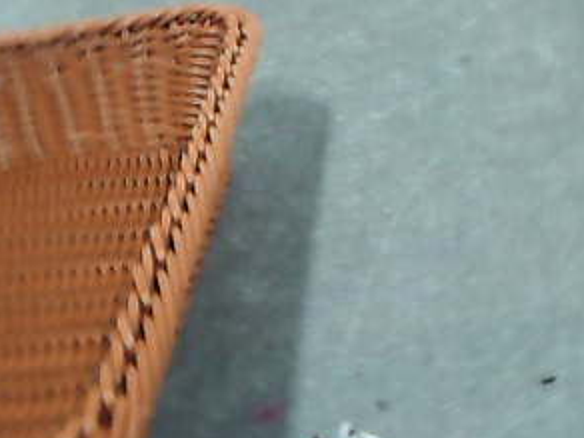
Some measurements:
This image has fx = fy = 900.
1. What's the z-distance of point <509, 359> from the camera (m)? Answer in JSON.
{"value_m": 0.285}
2. From this vantage point, how far off is point <341, 147> (m)? Answer in JSON.
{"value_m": 0.420}
3. From the camera's point of view, is point <257, 431> more than 0.2 m away? Answer in JSON.
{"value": true}
4. I'm wondering how far point <77, 303> is from point <341, 147>. [m] Answer in JSON.
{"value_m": 0.145}
5. Find the depth of point <163, 193>. [m] Answer in JSON.
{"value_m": 0.393}
6. Depth estimate for point <423, 399>, please. [m] Answer in JSON.
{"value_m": 0.278}
7. Depth reading at point <155, 153> (m)? Answer in JSON.
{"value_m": 0.425}
8. Depth reading at point <77, 303> (m)? Answer in JSON.
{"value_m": 0.341}
